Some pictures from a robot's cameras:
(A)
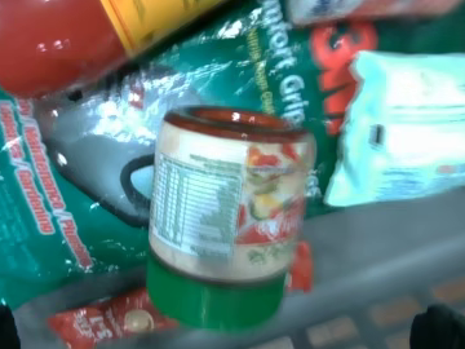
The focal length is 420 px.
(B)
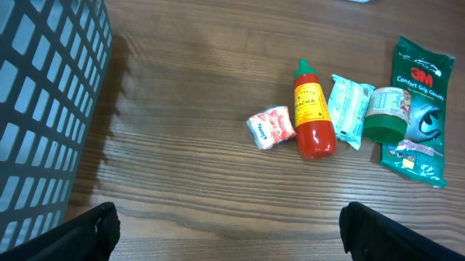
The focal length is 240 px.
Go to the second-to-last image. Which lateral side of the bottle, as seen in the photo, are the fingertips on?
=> right
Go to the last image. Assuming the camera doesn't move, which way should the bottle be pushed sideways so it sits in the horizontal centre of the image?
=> left
